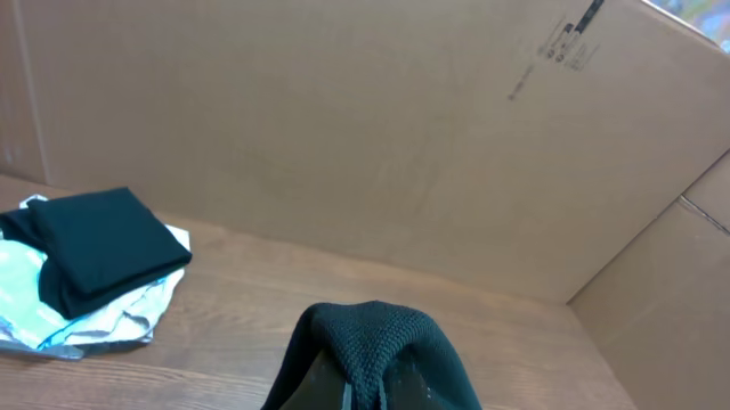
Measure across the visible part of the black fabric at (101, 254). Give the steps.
True span ≈ 18.3 cm
Endpoints: (73, 197), (121, 294)
Span in the image = √((121 − 73)² + (294 − 197)²) = 108 px
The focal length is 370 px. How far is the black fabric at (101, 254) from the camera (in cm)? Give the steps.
Distance from the camera = focal length × true span / span in the image = 370 × 18.3 / 108 = 62.7 cm
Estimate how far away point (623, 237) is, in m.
1.050
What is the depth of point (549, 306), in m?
1.192
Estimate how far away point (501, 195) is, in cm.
91.3
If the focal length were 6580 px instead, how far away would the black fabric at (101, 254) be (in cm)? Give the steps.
Distance from the camera = focal length × true span / span in the image = 6580 × 18.3 / 108 = 1114.9 cm
